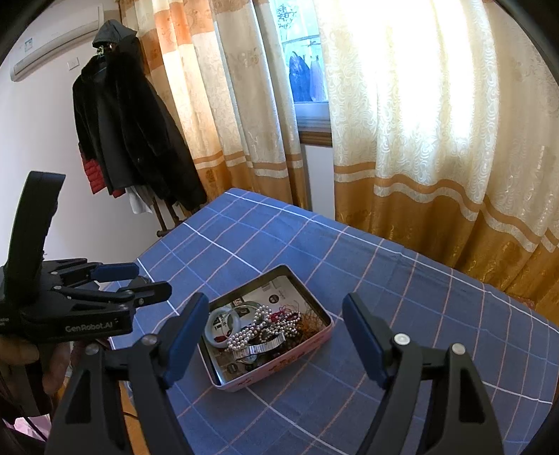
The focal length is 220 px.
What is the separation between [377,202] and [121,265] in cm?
71.2

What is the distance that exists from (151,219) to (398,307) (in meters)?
1.626

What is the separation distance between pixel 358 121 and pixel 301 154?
1.035 feet

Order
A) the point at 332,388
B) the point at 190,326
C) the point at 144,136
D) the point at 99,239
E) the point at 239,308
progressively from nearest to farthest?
the point at 190,326 → the point at 332,388 → the point at 239,308 → the point at 144,136 → the point at 99,239

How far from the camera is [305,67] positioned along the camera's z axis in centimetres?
112.3

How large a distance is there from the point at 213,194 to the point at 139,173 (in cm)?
46.9

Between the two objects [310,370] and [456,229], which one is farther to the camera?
[456,229]

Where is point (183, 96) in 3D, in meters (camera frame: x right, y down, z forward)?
(-0.491, -0.691, 0.905)

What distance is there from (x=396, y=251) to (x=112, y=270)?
479 mm

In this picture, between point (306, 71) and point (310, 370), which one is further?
point (306, 71)

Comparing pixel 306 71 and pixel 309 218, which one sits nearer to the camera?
pixel 309 218

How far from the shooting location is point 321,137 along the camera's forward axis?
32.16 inches

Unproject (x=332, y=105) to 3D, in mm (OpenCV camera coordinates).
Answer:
(168, -389, 595)

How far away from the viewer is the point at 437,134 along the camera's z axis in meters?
0.452

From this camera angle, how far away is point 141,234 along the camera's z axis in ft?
4.556

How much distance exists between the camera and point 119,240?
1236 mm

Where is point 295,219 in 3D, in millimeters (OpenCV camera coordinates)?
(39, -19, 539)

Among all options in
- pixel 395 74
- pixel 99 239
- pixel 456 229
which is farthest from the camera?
pixel 99 239

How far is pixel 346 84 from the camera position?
0.537 metres

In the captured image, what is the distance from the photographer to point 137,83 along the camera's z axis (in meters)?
0.689

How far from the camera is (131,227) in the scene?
1298mm

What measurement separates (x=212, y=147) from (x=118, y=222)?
849mm

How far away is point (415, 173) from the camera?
0.561 meters
